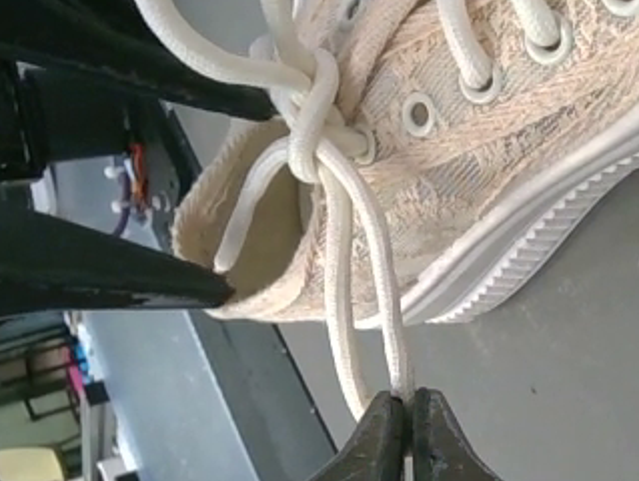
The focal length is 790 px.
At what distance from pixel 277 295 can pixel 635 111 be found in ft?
0.35

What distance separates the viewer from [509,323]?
24.6 centimetres

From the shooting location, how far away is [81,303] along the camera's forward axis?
0.602 ft

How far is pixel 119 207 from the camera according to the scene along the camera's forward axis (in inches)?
25.22

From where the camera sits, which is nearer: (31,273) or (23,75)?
(31,273)

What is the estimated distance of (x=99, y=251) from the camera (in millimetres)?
195

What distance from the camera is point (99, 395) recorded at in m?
0.95

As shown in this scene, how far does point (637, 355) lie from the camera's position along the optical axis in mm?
199

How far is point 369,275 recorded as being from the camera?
0.621 feet

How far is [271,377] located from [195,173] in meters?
0.14

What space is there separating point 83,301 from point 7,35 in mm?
59

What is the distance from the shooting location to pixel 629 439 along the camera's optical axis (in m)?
0.21

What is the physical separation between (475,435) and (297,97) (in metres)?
0.17

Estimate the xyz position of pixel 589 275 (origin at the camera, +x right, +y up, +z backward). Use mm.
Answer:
(75, -10, -210)

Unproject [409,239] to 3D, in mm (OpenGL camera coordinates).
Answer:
(21, 0, -177)

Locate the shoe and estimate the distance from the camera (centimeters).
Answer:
[591, 55], 12.9 centimeters

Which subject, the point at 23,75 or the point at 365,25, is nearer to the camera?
the point at 365,25

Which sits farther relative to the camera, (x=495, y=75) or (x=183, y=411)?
(x=183, y=411)
